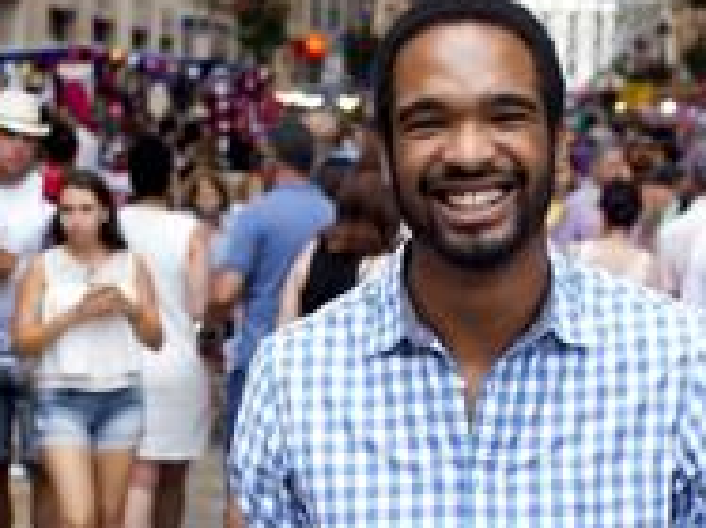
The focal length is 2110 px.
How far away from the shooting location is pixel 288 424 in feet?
7.93

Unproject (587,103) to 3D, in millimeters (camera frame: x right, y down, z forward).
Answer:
(6879, -4717, 61797)

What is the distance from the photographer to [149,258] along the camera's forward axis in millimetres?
8056

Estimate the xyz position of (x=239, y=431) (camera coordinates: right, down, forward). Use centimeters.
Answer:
(-13, 19, 245)

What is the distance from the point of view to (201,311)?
27.0 feet

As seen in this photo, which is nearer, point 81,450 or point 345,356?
point 345,356

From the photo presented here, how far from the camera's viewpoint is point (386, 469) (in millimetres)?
2351

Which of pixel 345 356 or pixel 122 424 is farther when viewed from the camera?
pixel 122 424

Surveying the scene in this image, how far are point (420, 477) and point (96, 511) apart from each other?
5.45 m

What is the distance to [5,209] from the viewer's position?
8.67m

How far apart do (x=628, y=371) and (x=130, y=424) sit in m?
5.44

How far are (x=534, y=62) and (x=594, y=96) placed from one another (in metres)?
66.5

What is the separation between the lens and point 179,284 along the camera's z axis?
8081 mm

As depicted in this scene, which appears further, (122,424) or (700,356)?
(122,424)

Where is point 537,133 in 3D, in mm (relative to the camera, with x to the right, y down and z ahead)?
(209, -147, 2383)

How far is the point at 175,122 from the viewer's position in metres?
22.3

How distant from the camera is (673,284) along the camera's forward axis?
9139 millimetres

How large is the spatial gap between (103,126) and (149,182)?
38.0ft

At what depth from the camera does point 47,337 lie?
7482 mm

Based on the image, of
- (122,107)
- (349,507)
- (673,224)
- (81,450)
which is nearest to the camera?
(349,507)

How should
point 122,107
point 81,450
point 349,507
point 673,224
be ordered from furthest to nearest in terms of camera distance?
point 122,107, point 673,224, point 81,450, point 349,507

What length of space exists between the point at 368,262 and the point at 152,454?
127 cm

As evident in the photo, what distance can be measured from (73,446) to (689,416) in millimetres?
5400
